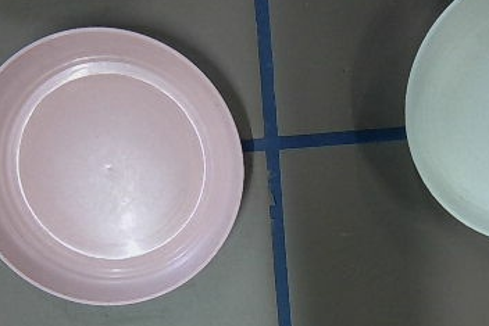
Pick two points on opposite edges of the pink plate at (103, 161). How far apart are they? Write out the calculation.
Actual size ≈ 20.7 cm
Edge pixels: (102, 28), (102, 304)
Size in pixels = 304 - 28 = 276 px
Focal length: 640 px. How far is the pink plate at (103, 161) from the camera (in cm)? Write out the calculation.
Depth = focal length · actual size / size in pixels = 640 · 20.7 / 276 = 48.0 cm
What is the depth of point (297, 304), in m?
0.51
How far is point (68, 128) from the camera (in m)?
0.48
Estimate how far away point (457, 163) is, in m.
0.48
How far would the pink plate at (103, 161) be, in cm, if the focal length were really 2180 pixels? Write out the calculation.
Depth = focal length · actual size / size in pixels = 2180 · 20.7 / 276 = 163.5 cm
